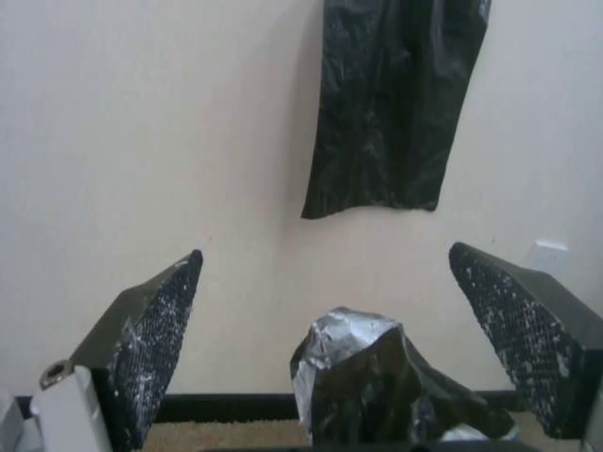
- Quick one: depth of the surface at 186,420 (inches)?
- 25.0in
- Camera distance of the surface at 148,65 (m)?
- 0.395m
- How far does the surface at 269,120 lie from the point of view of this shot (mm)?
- 456mm
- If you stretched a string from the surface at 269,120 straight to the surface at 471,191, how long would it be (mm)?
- 393mm
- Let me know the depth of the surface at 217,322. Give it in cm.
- 57.8cm
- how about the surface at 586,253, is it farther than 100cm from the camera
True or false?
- False
